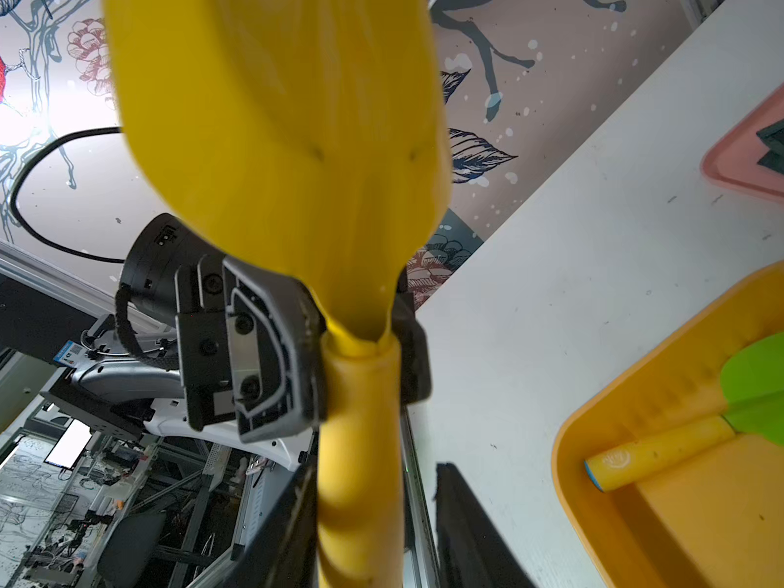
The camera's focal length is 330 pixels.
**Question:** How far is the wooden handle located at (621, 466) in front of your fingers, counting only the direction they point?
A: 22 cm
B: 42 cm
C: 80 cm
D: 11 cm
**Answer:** D

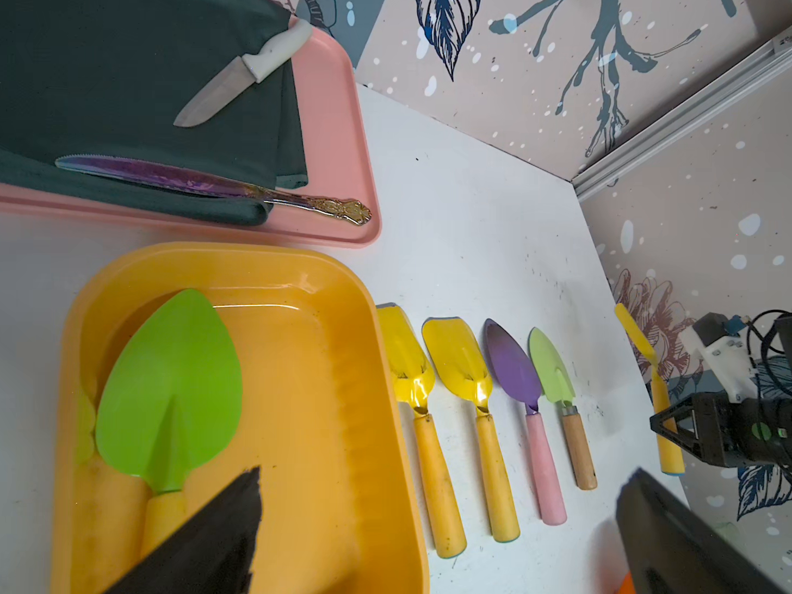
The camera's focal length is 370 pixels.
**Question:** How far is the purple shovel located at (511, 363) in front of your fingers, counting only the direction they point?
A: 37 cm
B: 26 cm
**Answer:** B

